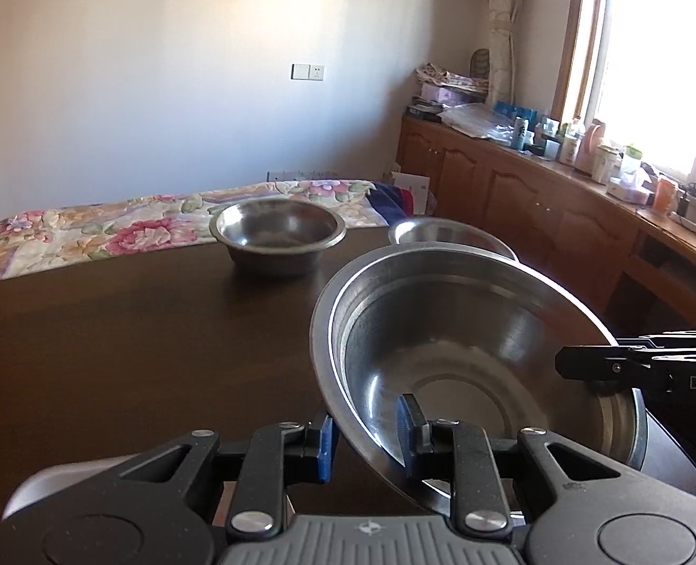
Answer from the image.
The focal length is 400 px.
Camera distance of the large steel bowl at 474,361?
8.4 inches
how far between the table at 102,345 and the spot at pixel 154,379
2.5 inches
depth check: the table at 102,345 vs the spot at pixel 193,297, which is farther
The spot at pixel 193,297
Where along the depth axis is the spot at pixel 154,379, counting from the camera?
9.6 inches
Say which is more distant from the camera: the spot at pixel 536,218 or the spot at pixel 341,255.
The spot at pixel 536,218
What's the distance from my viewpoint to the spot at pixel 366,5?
67.7 inches
